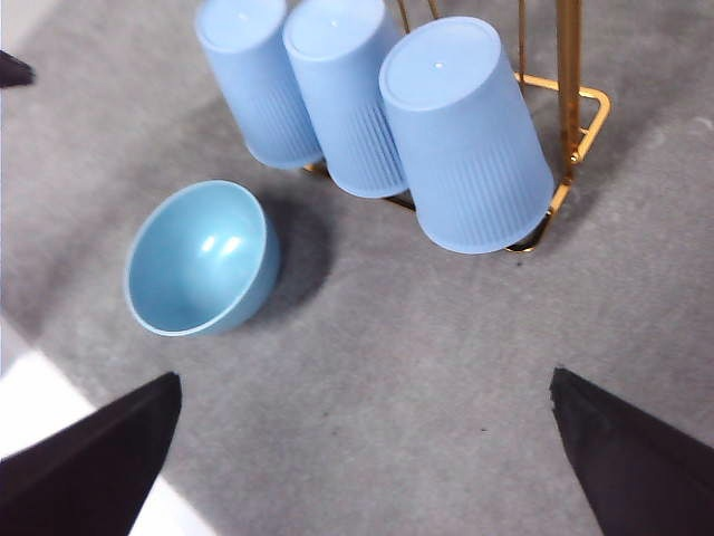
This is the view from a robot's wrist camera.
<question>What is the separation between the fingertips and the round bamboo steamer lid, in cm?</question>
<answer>No round bamboo steamer lid in this image</answer>
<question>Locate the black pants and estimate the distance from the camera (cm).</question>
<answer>No black pants visible</answer>
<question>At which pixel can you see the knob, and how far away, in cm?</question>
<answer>Not in this picture</answer>
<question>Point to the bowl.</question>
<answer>[201, 259]</answer>
